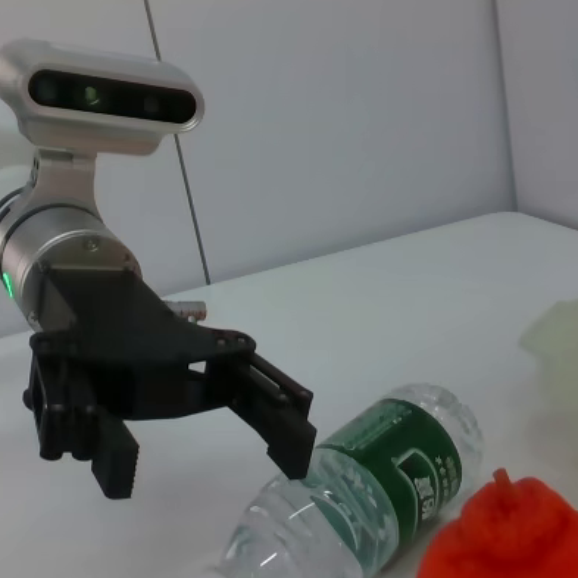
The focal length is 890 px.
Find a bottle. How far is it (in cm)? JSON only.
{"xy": [356, 500], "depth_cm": 38.4}
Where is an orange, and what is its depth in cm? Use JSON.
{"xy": [533, 566], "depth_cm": 31.6}
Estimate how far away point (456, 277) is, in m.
0.79
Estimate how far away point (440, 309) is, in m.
0.72
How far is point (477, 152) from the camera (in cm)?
95.7
